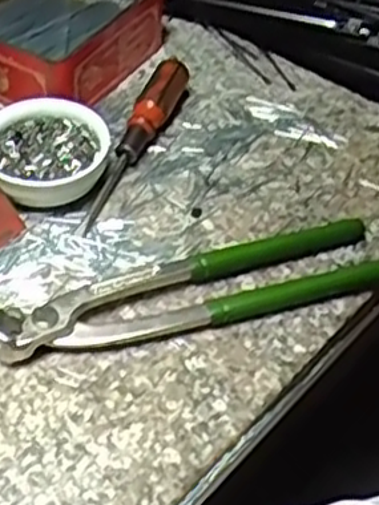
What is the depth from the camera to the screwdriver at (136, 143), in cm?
47.8
